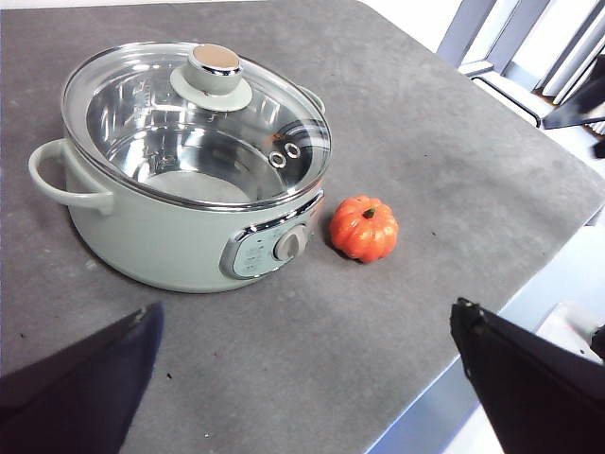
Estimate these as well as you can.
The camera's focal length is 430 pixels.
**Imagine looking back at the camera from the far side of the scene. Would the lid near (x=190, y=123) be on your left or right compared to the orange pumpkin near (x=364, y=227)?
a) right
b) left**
a)

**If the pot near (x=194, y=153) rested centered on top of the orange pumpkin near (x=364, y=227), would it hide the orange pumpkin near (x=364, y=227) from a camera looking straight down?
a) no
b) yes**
b)

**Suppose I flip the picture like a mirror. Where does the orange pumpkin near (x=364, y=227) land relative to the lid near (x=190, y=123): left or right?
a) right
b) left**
b)

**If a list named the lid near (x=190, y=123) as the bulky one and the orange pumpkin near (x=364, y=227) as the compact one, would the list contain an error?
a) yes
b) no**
b)

